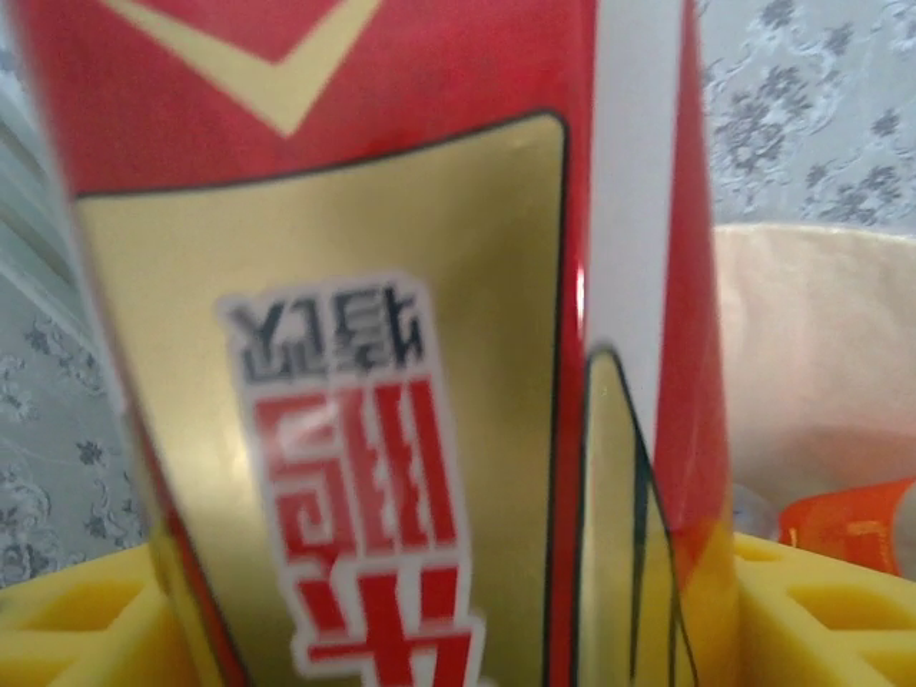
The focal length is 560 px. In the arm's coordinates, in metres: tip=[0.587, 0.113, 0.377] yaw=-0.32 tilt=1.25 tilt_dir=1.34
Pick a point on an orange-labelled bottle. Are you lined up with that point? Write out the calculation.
Orange-labelled bottle: at (860, 523)
Spot straight below the gripper: (472, 555)
Offset right in the picture: about 0.110 m
Offset up in the picture: about 0.059 m
Picture right, in the arm's axes = (cos(yaw), sin(yaw)) = (cos(-0.32), sin(-0.32)) = (0.949, -0.315)
Picture up, in the arm's axes = (-sin(yaw), cos(yaw)) = (0.315, 0.949)
Move = offset right * picture right + offset up * picture up = 0.110 * (0.949, -0.315) + 0.059 * (0.315, 0.949) = (0.123, 0.021) m
New position = tip + move = (0.587, 0.113) + (0.123, 0.021) = (0.710, 0.134) m
Length of the move = sqrt(0.123^2 + 0.021^2) = 0.125 m
Lined up (within 0.02 m)? 0.125 >= 0.02, so no
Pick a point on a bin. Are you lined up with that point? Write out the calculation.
Bin: at (816, 357)
Spot straight below the gripper: (472, 555)
Offset right in the picture: about 0.109 m
Offset up in the picture: about 0.107 m
Picture right, in the arm's axes = (cos(yaw), sin(yaw)) = (cos(-0.32), sin(-0.32)) = (0.949, -0.315)
Picture up, in the arm's axes = (-sin(yaw), cos(yaw)) = (0.315, 0.949)
Move = offset right * picture right + offset up * picture up = 0.109 * (0.949, -0.315) + 0.107 * (0.315, 0.949) = (0.137, 0.067) m
New position = tip + move = (0.587, 0.113) + (0.137, 0.067) = (0.724, 0.180) m
Length of the move = sqrt(0.137^2 + 0.067^2) = 0.153 m
Lined up (within 0.02 m)? 0.153 >= 0.02, so no
